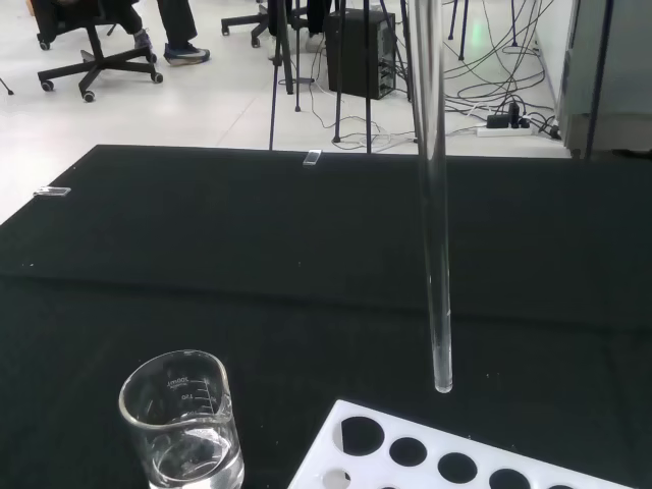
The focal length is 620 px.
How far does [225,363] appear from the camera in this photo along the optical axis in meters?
0.548

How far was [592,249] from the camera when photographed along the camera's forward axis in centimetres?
65.6

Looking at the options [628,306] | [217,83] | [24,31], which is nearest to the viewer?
[628,306]

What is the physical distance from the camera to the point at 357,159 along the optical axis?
33.97 inches

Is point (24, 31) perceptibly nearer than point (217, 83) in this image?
No

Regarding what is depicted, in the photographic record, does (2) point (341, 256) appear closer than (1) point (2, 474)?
No

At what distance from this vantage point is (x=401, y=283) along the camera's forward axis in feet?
2.055

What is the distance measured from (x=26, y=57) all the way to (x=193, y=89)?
1.302m

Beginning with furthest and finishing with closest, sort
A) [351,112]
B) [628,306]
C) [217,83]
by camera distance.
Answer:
[217,83] > [351,112] > [628,306]

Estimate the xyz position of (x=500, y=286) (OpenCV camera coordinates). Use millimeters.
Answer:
(169, 41, 614)

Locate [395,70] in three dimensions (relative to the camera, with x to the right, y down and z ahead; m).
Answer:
(0.322, -0.842, 3.004)

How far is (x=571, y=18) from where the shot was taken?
2.138 meters

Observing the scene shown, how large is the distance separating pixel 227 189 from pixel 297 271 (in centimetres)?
21.1

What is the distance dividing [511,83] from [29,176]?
2.156 m

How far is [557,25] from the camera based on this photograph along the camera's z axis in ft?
8.622

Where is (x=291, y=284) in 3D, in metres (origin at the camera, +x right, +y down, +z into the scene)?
(-0.038, 0.040, 0.635)

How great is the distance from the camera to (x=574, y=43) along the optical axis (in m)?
2.117

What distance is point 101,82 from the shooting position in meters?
3.311

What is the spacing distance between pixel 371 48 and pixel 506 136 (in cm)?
68.3

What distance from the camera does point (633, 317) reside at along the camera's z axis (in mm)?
566

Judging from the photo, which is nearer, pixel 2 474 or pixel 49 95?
pixel 2 474

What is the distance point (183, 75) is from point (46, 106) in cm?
69.5

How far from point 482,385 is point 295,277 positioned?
0.738 feet
